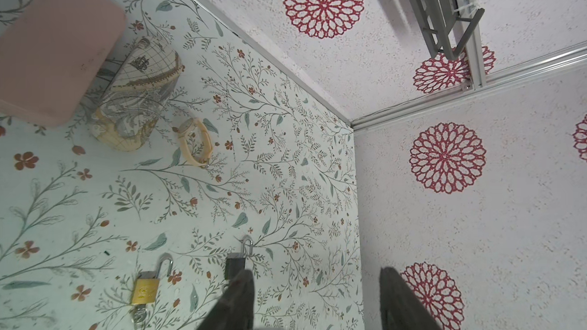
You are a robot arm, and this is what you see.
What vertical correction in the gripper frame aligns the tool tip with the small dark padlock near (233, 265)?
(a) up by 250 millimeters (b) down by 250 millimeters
b
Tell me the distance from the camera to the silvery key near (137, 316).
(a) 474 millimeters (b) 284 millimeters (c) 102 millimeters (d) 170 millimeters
b
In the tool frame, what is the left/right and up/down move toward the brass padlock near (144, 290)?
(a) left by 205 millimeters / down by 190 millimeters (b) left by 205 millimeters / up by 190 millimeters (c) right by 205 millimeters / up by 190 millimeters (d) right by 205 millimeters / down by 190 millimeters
a
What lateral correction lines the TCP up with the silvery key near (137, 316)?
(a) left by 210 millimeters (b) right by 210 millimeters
a
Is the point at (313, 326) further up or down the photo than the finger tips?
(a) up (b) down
b
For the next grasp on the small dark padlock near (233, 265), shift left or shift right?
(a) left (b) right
a
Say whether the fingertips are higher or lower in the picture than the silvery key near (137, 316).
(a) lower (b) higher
b
